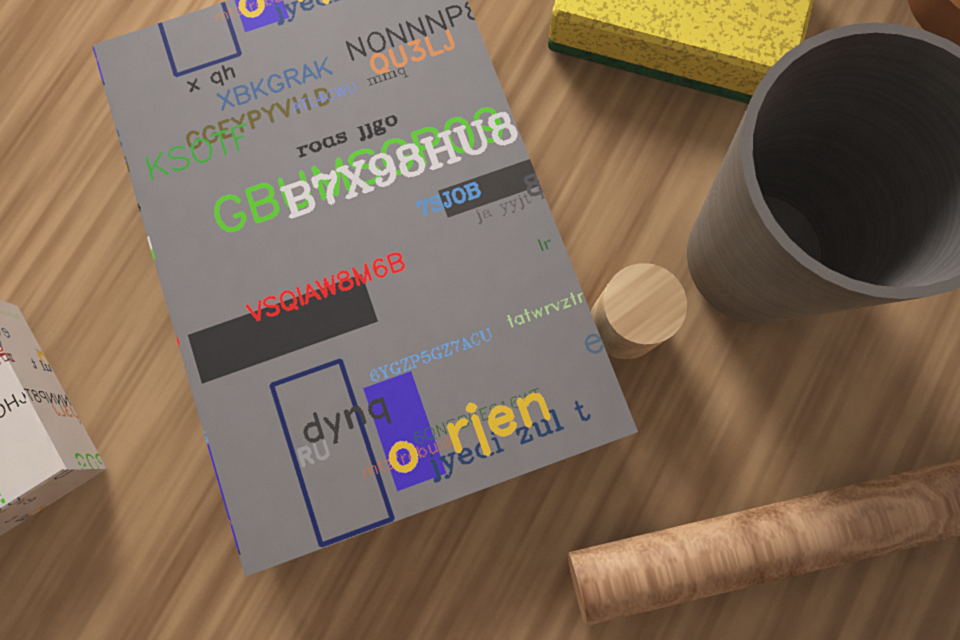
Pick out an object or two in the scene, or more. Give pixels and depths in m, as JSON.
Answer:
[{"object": "book", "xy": [353, 263], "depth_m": 0.263}, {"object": "cylinder", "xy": [639, 310], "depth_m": 0.252}]

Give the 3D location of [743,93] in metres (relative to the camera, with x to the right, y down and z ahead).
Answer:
(0.106, -0.091, 0.301)

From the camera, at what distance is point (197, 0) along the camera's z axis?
1.041ft

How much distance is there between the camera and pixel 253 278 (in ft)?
0.861

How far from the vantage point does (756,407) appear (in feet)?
0.931

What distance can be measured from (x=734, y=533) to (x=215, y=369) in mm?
185

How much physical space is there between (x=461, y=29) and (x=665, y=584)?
8.26 inches

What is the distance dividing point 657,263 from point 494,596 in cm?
14.0

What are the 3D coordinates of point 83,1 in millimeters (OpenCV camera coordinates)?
(-168, -135, 318)

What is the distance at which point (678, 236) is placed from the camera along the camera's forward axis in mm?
296

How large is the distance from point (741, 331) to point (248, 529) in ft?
0.635

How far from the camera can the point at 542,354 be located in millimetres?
256

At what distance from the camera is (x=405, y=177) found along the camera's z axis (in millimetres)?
269

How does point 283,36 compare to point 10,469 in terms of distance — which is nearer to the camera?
point 10,469

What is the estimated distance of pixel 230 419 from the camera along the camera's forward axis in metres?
0.253

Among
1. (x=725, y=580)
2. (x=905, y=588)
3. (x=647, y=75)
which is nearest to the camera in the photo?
(x=725, y=580)

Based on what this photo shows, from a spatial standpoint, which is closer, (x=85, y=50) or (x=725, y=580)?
(x=725, y=580)

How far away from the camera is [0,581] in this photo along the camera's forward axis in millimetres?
275
